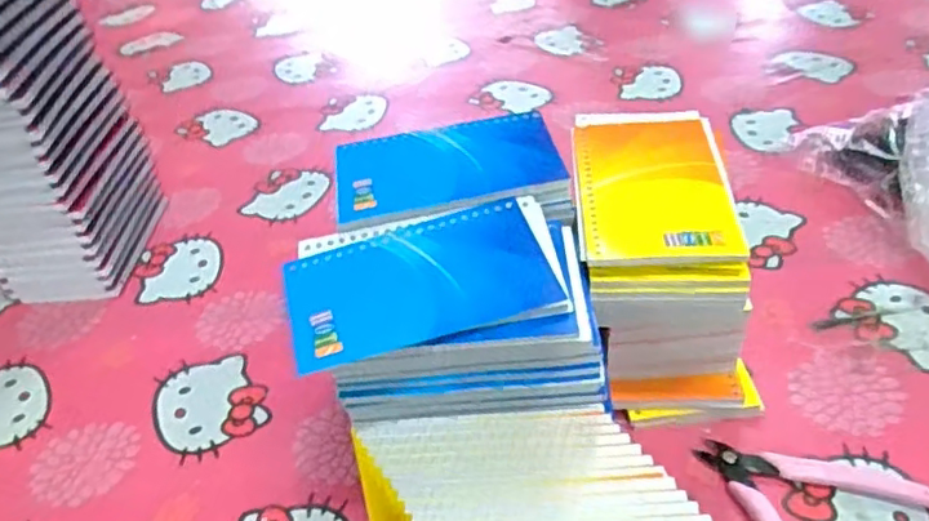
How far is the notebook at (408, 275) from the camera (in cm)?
37.9
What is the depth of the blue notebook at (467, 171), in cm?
43.9
